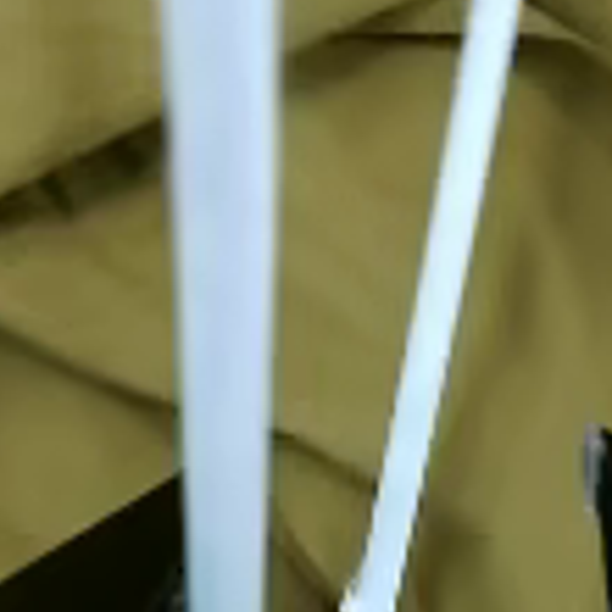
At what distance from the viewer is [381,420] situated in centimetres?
27.4

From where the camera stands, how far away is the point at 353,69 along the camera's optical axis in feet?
0.922

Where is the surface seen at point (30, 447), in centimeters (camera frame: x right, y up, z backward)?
(-5.4, -2.8, -26.8)

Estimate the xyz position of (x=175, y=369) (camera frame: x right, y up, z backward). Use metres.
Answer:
(-0.026, -0.013, -0.267)

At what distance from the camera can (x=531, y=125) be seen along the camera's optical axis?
11.62 inches

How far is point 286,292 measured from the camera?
27.0 centimetres

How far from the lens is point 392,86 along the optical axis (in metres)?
0.283

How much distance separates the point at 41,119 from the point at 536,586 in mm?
148

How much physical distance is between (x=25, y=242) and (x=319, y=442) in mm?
70

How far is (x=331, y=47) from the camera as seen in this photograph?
11.00 inches

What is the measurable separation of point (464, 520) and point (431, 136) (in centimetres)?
8.4

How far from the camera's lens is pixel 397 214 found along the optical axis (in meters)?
0.279

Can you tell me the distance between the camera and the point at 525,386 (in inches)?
11.76

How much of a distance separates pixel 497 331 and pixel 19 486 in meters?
0.107

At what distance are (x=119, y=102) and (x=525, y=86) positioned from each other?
9.2cm

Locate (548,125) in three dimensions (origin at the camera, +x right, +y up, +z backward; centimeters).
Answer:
(5.4, 4.1, -29.7)

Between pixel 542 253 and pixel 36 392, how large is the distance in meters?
0.114

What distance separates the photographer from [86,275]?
26.1cm
